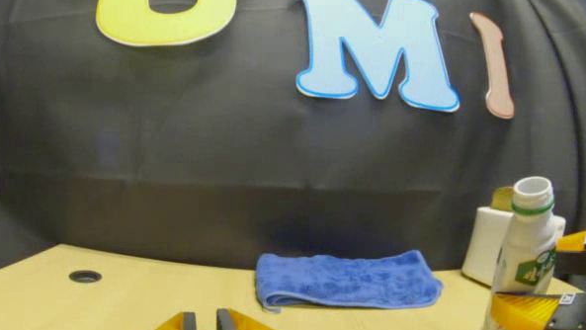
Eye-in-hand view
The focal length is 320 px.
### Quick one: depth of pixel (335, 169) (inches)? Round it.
About 24 inches.

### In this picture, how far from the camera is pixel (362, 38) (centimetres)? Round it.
62 centimetres.

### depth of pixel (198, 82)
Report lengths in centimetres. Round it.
It's about 57 centimetres away.

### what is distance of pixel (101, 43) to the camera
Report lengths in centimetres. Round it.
About 52 centimetres.

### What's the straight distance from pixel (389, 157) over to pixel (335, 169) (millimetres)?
Close to 123 millimetres.

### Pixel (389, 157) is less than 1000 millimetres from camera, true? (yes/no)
Yes.

